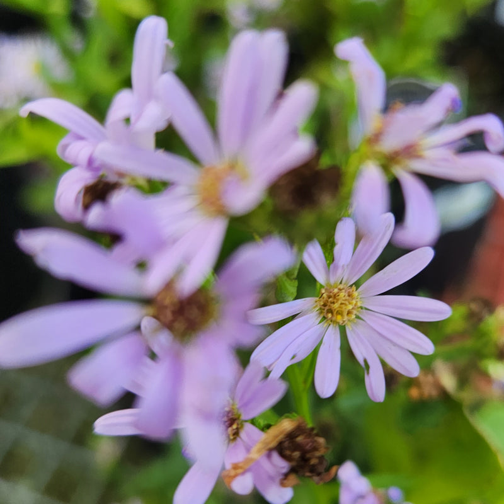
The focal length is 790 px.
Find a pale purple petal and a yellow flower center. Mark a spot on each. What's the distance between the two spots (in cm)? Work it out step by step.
Pale purple petal: at (79, 261), depth ≈ 8.0 cm
Yellow flower center: at (215, 186), depth ≈ 8.8 cm
Difference in the image plane ≈ 1.6 cm
Depth difference = 8.8 - 8.0 = 0.8 cm
Total distance = sqrt(difference in the image plane^2 + depth difference^2) = sqrt(1.6^2 + 0.8^2) = 1.8 cm
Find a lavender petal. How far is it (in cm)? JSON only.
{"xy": [416, 214], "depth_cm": 9.5}
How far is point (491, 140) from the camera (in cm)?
10.2
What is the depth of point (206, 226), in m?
0.09
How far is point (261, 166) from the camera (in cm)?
8.1
